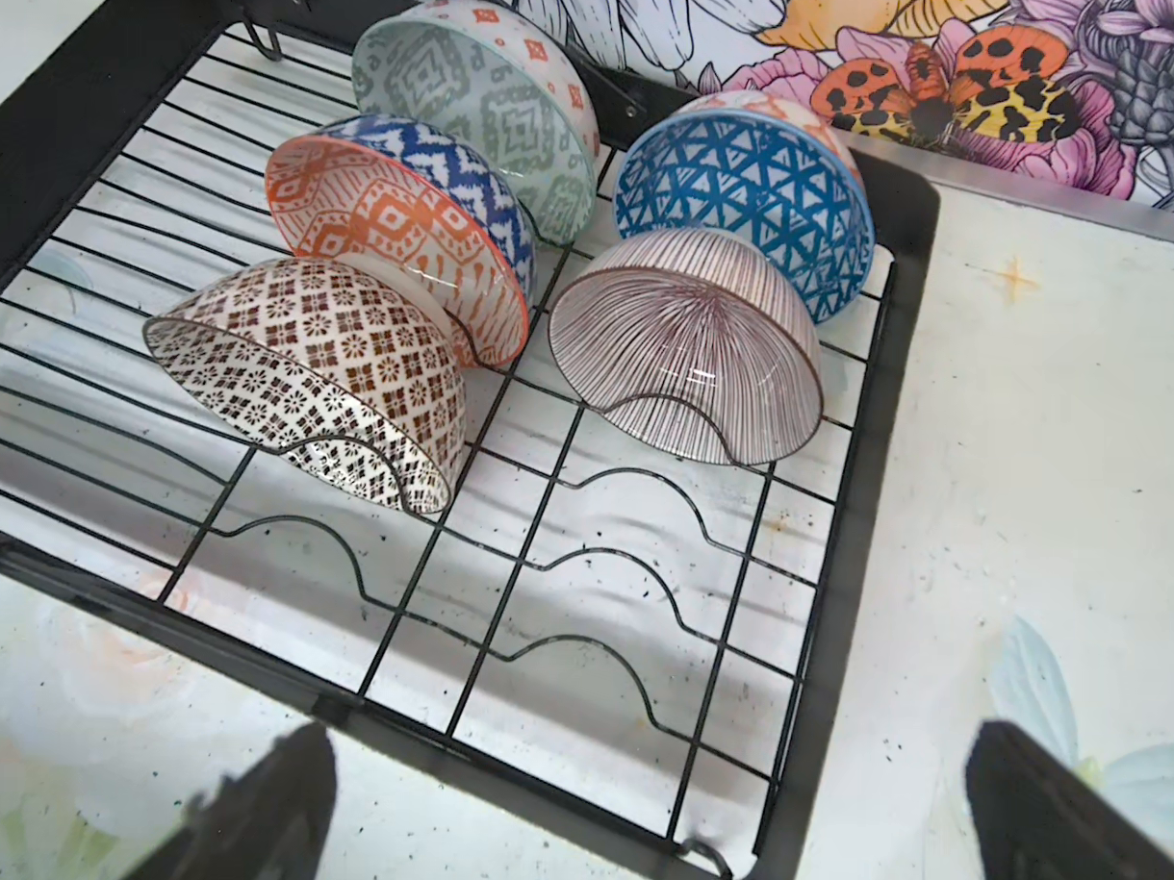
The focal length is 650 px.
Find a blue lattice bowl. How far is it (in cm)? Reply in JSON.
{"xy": [733, 166], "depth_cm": 25.3}
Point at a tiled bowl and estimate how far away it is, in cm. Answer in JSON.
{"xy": [682, 330], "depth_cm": 30.4}
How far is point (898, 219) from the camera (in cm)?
32.3
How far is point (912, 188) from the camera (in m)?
0.31
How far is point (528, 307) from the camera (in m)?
0.26
